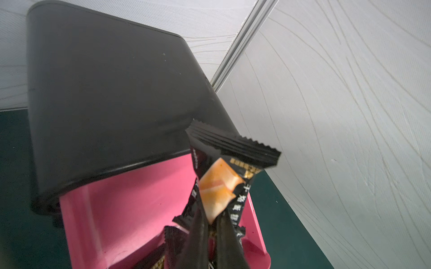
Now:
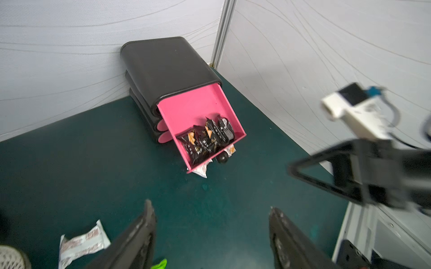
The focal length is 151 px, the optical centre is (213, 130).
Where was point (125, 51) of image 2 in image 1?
[35, 20]
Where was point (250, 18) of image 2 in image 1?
[277, 47]
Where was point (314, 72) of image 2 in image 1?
[357, 147]
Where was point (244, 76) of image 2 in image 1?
[249, 117]
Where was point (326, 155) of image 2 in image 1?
moved
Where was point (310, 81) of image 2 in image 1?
[346, 155]
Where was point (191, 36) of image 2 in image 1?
[193, 43]
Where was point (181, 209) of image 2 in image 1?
out of view
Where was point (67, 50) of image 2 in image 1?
out of view
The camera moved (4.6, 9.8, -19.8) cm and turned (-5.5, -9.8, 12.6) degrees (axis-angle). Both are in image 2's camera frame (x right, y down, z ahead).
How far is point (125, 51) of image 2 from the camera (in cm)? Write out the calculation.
Match in image 1: (35, 20)
Lens distortion: small, but non-square pixels can throw off triangulation
Depth ≈ 36.6 cm
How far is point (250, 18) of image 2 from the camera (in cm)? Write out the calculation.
Match in image 1: (277, 47)
Lens distortion: small, but non-square pixels can throw off triangulation
Depth ≈ 53.8 cm
